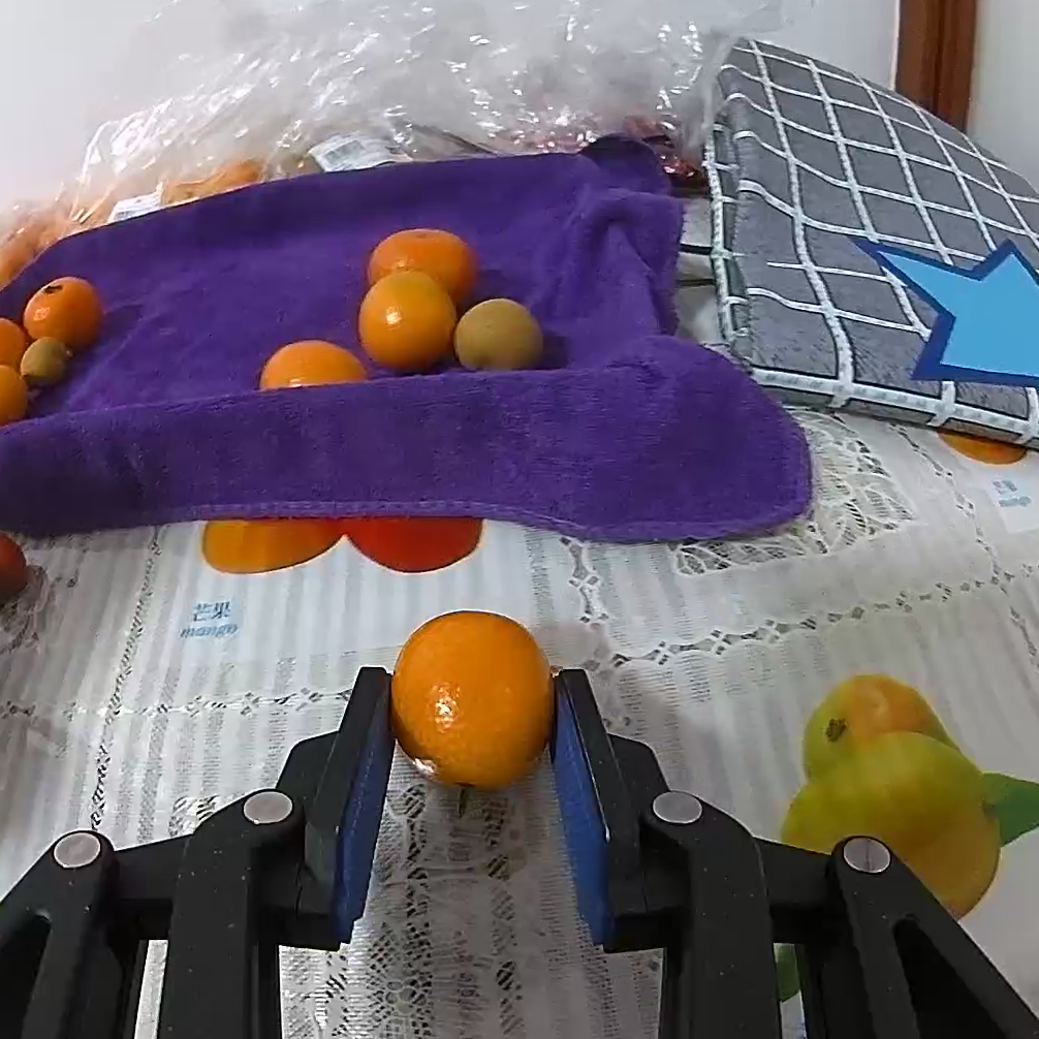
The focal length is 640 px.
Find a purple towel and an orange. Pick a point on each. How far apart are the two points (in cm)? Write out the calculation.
Purple towel: pixel (640, 435), depth ≈ 14.6 cm
Orange: pixel (473, 678), depth ≈ 10.3 cm
Difference across the image ≈ 6.1 cm
Depth difference = 14.6 - 10.3 = 4.3 cm
Distance = √(difference across the image² + depth difference²) = √(6.1² + 4.3²) = 7.5 cm
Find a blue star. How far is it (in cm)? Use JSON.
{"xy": [1002, 327], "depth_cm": 18.4}
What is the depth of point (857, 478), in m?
0.166
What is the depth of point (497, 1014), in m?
0.089
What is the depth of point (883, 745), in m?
0.115
